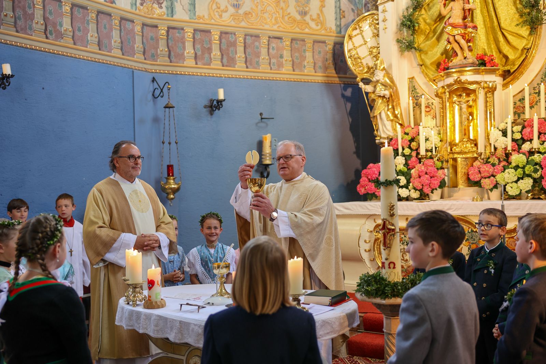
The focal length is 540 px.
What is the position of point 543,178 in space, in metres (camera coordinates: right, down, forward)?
(2.77, -0.03, 5.56)

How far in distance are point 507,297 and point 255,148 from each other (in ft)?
17.2

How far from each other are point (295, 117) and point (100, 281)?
175 inches

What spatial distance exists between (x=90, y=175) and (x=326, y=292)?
4.09 m

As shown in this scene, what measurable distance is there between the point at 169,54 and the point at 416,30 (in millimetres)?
3220

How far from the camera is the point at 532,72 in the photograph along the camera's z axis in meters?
6.48

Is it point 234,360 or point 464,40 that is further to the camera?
point 464,40

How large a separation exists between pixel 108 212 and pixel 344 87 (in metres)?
4.88

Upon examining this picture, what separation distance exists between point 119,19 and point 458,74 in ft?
13.4

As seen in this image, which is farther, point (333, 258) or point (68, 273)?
point (68, 273)

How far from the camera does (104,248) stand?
3783mm

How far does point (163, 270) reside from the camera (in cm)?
486

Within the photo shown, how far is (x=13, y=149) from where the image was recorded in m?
5.53

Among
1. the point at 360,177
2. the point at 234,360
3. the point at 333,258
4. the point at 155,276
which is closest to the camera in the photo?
the point at 234,360

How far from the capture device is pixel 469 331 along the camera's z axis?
199 cm

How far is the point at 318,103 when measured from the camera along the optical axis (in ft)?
25.7

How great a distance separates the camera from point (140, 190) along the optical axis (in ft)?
14.0

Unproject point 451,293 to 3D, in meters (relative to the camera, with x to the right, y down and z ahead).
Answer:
(0.65, 0.40, 1.96)

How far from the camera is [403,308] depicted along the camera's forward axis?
1.96 metres

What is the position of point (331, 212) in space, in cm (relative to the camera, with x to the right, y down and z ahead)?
(41, 21, 380)

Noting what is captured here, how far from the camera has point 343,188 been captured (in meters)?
7.97

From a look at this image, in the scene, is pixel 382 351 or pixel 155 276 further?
pixel 382 351

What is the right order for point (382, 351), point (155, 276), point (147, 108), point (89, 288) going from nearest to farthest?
point (155, 276)
point (382, 351)
point (89, 288)
point (147, 108)
